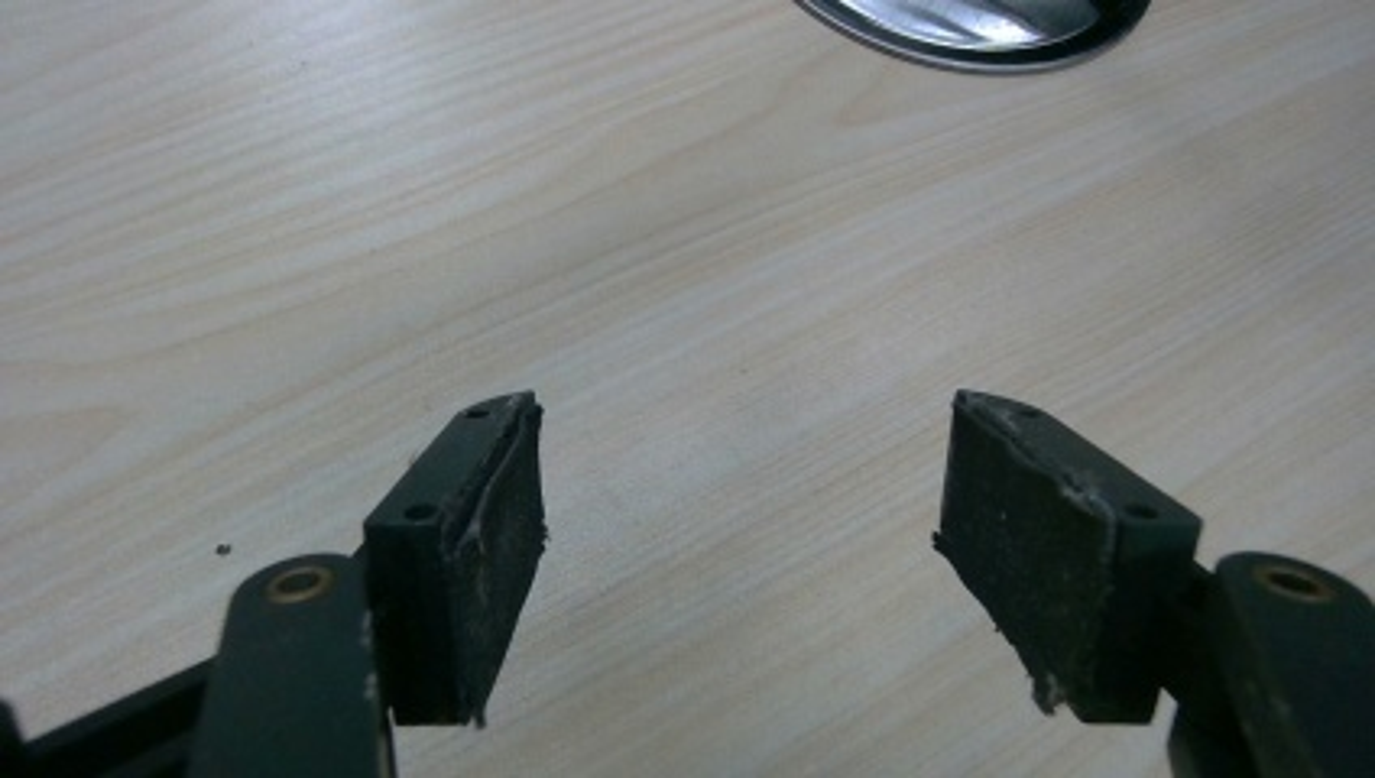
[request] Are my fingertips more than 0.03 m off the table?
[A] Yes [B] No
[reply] A
